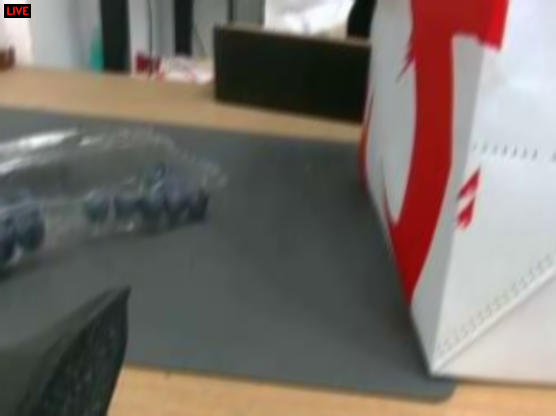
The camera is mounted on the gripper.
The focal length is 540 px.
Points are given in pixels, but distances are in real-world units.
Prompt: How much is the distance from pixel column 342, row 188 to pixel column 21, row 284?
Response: About 28.3 centimeters

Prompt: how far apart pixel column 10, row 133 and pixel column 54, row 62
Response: About 44.4 centimeters

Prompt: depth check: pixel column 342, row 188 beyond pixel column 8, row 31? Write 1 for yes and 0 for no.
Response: 0

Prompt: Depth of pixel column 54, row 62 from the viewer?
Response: About 98.7 centimeters

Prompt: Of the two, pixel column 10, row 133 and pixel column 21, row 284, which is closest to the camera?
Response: Pixel column 21, row 284

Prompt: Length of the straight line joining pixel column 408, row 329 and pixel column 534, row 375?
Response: About 7.2 centimeters

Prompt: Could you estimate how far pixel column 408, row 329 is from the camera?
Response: About 31.1 centimeters

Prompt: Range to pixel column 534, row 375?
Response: About 26.8 centimeters

